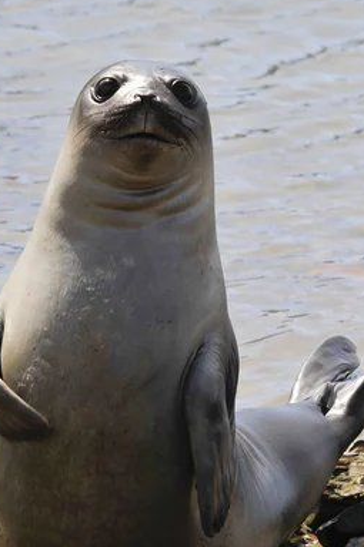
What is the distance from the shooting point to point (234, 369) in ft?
37.2

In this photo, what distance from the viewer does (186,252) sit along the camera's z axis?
443 inches

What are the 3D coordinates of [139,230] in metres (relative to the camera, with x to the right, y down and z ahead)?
(-0.12, -0.12, 11.22)

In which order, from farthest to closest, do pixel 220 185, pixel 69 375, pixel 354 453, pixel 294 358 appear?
pixel 220 185, pixel 294 358, pixel 354 453, pixel 69 375

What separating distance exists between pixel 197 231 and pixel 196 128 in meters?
0.29

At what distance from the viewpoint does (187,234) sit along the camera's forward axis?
11330 millimetres

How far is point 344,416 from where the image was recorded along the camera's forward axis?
530 inches

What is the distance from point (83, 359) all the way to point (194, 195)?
78 cm

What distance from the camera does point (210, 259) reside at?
1139cm

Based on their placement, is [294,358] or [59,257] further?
[294,358]

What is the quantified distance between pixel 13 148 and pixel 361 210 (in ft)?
9.56

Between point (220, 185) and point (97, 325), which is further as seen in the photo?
point (220, 185)

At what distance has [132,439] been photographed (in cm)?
1090

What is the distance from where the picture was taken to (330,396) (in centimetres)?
1391

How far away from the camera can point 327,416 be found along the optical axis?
531 inches

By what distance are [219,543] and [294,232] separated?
31.9ft

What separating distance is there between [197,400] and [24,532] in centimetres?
66

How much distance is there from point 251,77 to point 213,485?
15.6m

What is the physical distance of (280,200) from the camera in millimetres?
21988

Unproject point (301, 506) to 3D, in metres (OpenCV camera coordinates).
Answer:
(0.37, 0.71, 12.36)

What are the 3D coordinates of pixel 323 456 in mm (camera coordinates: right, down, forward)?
(450, 584, 12892)

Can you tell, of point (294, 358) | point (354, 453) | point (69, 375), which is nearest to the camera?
point (69, 375)

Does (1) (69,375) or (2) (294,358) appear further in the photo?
(2) (294,358)
